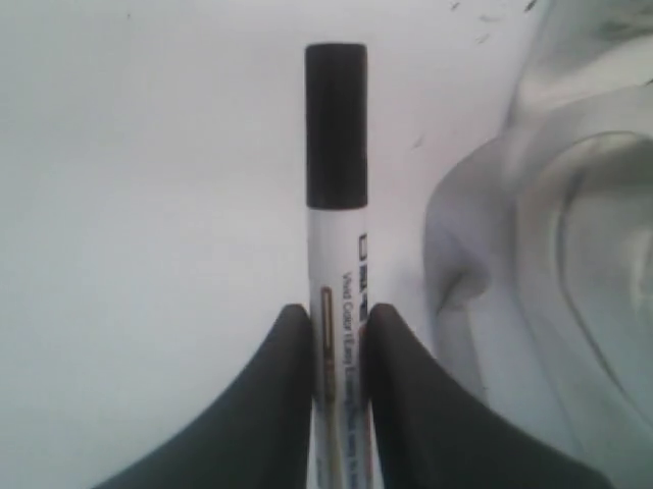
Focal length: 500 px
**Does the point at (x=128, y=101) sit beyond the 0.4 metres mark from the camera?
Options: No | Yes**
No

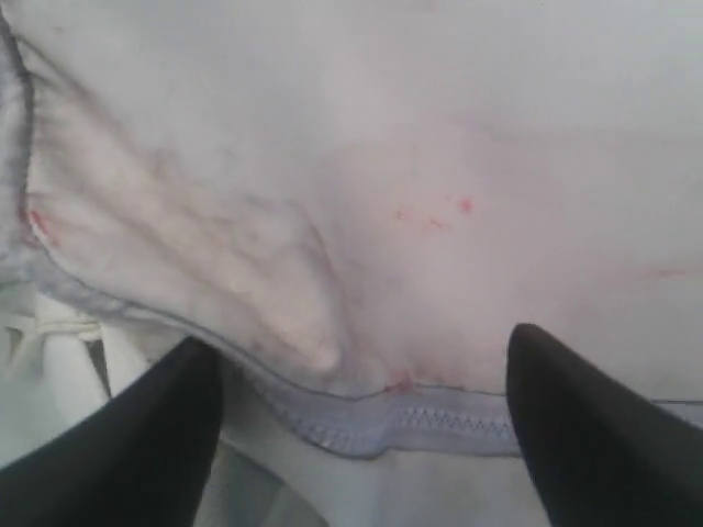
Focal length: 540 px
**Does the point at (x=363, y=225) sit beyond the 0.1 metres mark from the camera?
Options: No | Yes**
Yes

